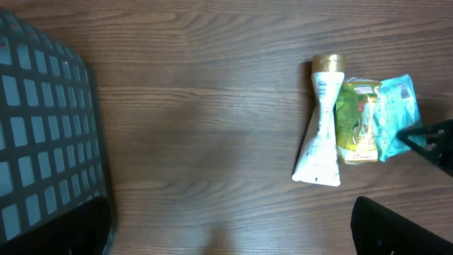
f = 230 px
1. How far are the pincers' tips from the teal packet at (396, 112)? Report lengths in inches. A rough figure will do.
Something like 16 in.
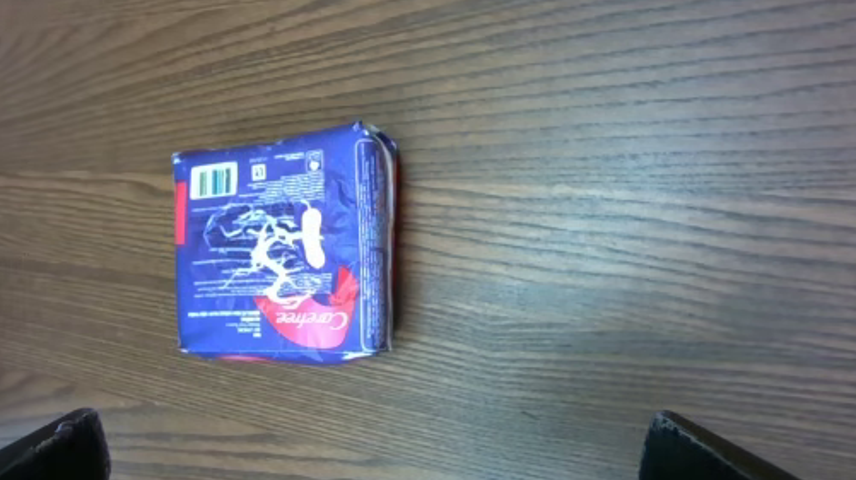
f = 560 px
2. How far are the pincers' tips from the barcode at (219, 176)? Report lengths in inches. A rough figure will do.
Something like 10 in.
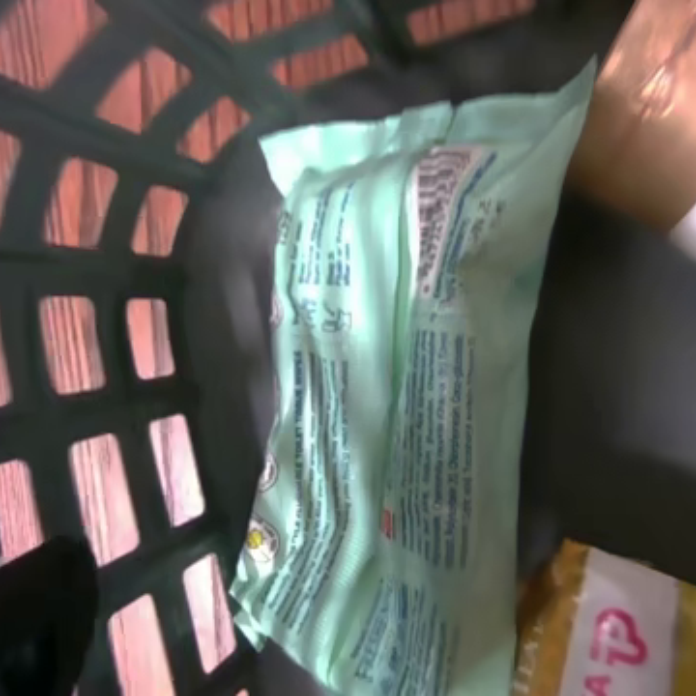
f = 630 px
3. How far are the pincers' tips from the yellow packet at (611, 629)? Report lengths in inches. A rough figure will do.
Something like 2 in.
